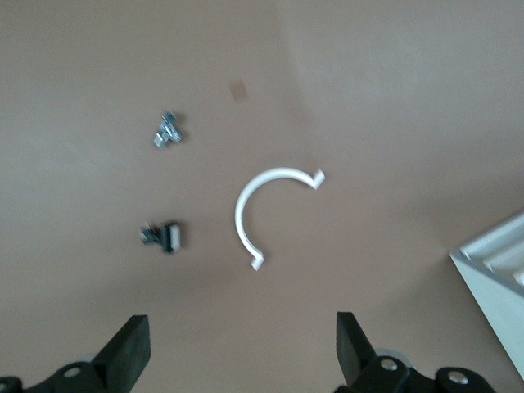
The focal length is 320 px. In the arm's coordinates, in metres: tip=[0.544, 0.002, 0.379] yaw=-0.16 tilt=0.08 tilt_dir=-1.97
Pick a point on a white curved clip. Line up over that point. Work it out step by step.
White curved clip: pixel (275, 173)
Spot straight below the gripper: (262, 199)
Error right in the image ≈ 0.022 m
Error up in the image ≈ 0.043 m
Image right, in the arm's axes = (cos(yaw), sin(yaw)) = (cos(-0.16), sin(-0.16)) = (0.987, -0.159)
Image up, in the arm's axes = (-sin(yaw), cos(yaw)) = (0.159, 0.987)
Move = error right × image right + error up × image up = 0.022 × (0.987, -0.159) + 0.043 × (0.159, 0.987) = (0.029, 0.039) m
Goal = tip + move = (0.544, 0.002) + (0.029, 0.039) = (0.573, 0.041) m
Distance to move = √(0.029² + 0.039²) = 0.049 m
Lined up to begin with (within 0.02 m)? 0.049 ≥ 0.02, so no
